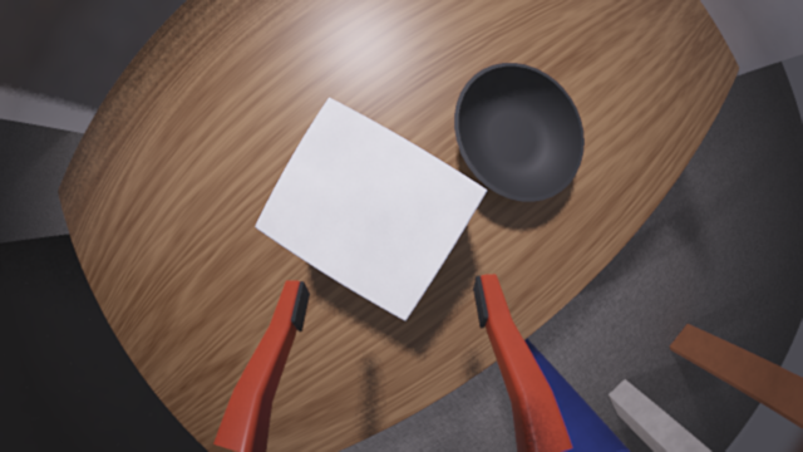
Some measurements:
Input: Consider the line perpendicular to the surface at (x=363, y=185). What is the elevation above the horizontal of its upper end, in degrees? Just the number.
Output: 90
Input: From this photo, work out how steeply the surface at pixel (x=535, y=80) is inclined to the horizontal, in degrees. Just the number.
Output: 62
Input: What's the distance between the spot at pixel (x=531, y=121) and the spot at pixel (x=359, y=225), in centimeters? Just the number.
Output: 16.7
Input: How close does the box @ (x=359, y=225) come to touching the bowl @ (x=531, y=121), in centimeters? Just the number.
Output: 1.3
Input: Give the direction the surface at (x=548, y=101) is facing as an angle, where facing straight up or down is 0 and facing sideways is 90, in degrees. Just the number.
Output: 53
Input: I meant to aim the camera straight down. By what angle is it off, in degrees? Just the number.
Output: 4
